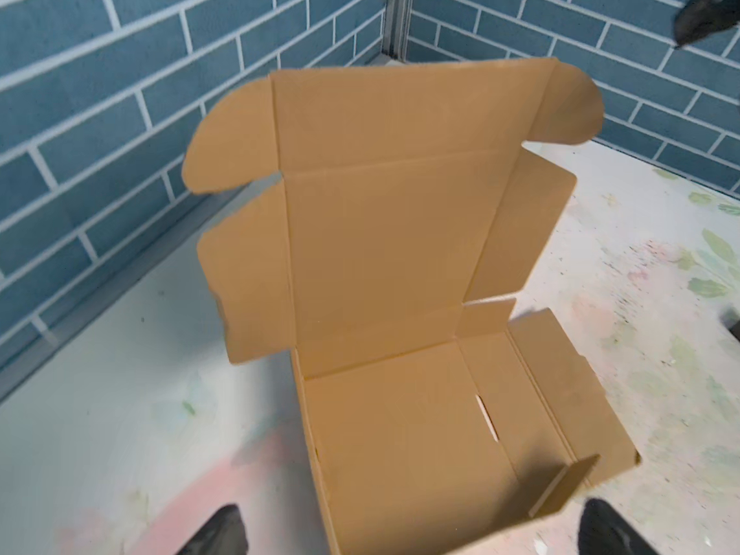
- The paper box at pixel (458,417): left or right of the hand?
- right
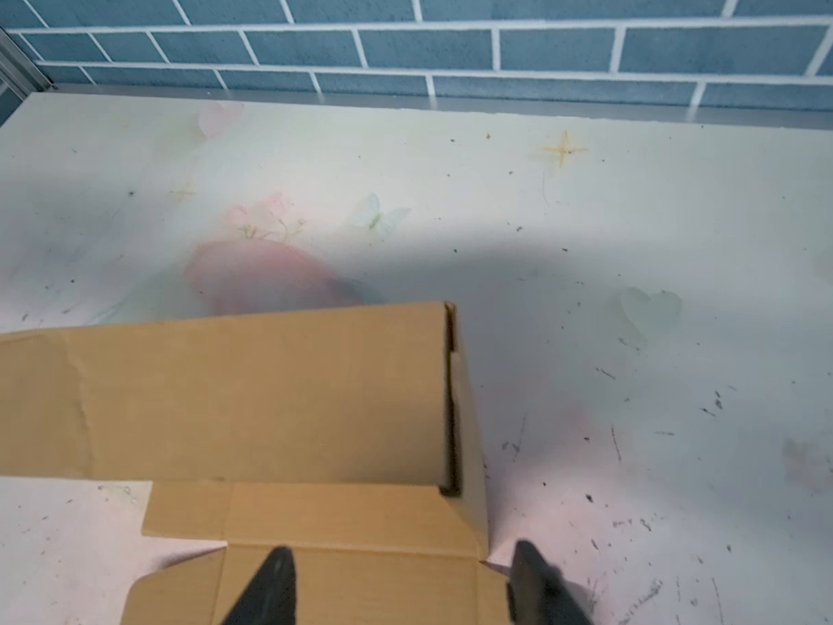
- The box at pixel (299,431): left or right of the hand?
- left
